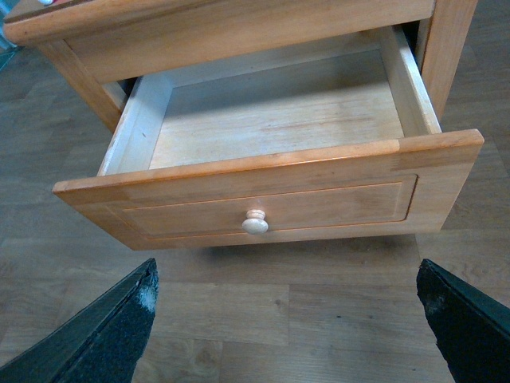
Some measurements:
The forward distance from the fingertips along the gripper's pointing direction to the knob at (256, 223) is 0.170 meters.
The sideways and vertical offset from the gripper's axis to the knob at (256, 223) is 0.008 meters to the left and 0.103 meters down.
